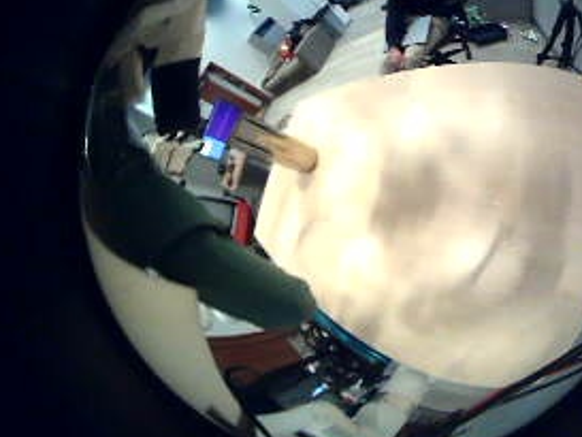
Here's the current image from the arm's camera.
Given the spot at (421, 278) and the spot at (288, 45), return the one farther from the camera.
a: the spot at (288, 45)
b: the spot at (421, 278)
a
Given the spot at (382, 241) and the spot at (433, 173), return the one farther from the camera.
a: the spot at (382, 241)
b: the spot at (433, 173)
a
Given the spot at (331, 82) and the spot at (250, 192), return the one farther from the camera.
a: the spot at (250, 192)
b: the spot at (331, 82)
a
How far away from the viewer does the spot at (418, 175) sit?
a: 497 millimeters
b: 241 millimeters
b
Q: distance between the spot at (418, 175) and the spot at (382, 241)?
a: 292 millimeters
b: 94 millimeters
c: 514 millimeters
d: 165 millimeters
d
